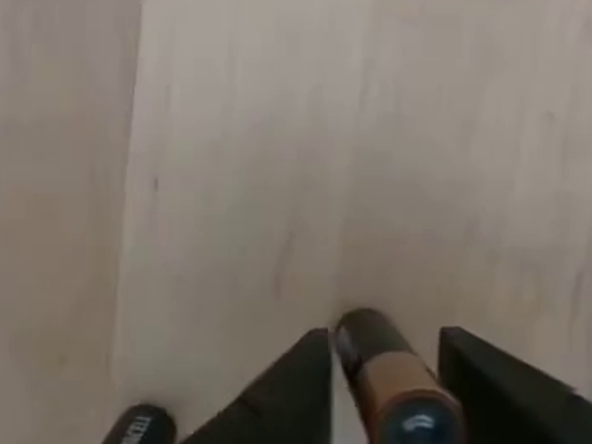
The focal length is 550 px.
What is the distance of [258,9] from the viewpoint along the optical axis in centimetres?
10.8

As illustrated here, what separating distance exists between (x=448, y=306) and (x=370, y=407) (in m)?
0.046

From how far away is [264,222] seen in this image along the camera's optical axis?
111 mm

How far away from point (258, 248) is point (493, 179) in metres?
0.051

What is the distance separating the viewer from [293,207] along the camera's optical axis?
4.36 inches

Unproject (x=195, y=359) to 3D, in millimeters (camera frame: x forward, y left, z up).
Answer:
(113, 20, -28)

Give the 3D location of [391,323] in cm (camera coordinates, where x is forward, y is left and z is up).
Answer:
(10.4, -1.9, -2.0)

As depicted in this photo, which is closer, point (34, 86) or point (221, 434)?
point (221, 434)

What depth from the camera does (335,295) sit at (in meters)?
0.112

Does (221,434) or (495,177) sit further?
(495,177)

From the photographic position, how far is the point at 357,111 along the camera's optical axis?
110 mm

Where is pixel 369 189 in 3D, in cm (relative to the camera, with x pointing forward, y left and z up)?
(11.1, -1.5, 0.7)

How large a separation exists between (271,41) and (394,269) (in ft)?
0.169

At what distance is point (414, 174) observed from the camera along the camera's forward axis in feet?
0.363

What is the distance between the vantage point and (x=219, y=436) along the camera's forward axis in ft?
0.203

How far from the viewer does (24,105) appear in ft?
0.356

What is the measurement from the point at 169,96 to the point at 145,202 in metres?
0.021

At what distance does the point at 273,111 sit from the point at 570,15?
0.208 ft

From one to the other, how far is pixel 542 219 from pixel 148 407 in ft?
0.299

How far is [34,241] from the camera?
0.362ft
